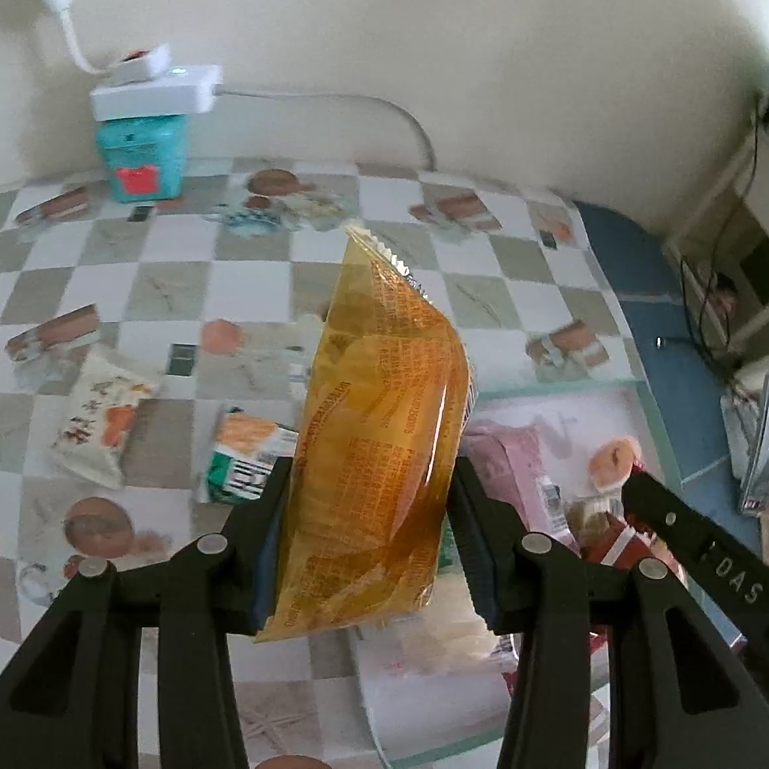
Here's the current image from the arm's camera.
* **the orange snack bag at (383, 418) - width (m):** 0.040
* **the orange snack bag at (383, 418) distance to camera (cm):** 10.1
